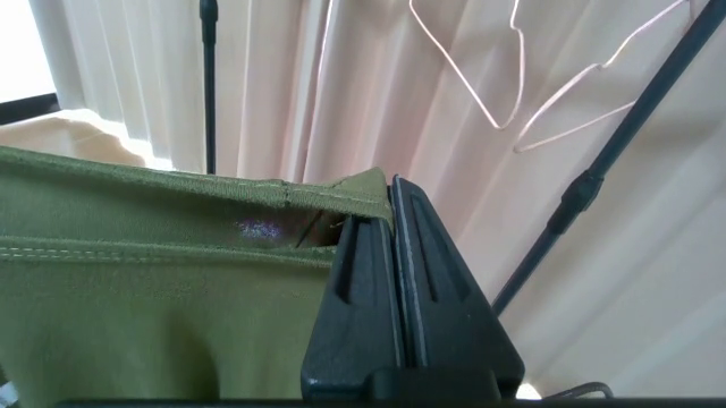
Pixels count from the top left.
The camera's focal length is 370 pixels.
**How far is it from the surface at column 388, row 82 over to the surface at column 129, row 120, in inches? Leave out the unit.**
38.2

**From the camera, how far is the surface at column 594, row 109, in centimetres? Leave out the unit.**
67.4

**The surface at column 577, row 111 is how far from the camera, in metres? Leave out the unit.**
0.686

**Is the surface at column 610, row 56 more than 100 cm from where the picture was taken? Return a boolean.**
False

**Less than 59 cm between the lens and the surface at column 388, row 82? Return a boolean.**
False

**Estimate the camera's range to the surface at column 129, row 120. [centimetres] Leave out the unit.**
126.1

